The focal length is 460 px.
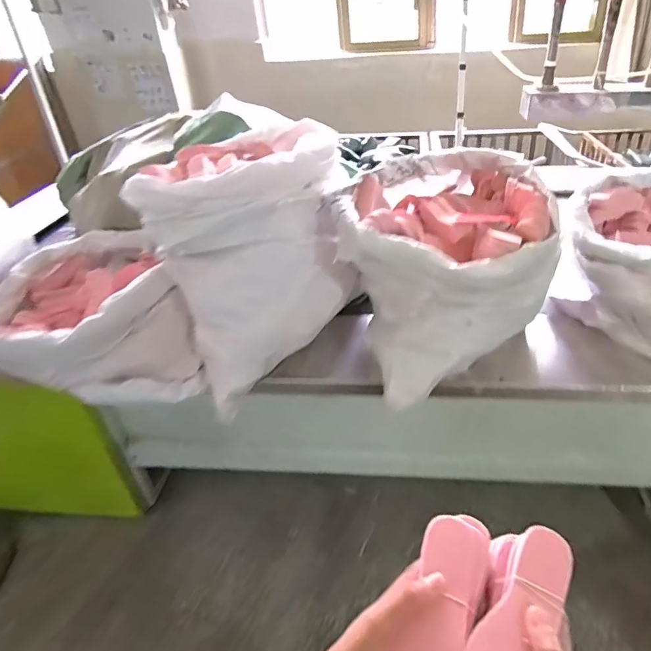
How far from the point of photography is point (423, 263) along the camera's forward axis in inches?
29.36

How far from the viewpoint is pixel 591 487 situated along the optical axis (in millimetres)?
1554

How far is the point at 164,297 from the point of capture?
3.540 feet

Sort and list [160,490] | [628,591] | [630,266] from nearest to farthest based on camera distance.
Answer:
[630,266] → [628,591] → [160,490]

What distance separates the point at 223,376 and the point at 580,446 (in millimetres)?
1158

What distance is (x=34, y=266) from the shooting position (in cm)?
122.2

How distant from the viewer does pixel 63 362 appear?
104.7 cm

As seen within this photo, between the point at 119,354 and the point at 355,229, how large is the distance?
606 millimetres

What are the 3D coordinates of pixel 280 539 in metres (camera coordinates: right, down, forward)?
(-0.126, 0.656, 1.627)

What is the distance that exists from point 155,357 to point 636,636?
1.459m

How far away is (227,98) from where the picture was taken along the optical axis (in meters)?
1.492

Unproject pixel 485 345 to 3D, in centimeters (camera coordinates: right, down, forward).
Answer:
(33.9, 3.3, 94.3)

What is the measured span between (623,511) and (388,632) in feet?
4.788

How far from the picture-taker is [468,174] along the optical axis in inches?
40.20

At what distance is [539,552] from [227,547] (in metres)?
1.398

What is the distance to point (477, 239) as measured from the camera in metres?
0.889

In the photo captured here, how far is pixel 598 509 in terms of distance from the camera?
4.916 ft

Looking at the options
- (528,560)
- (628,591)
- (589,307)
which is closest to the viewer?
(528,560)

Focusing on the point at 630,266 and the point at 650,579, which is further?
the point at 650,579

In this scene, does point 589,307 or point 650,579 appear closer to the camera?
point 589,307

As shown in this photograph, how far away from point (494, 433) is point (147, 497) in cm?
116.1

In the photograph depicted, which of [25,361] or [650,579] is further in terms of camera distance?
[650,579]

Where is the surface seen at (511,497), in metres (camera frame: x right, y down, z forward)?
(0.617, 0.540, 1.546)
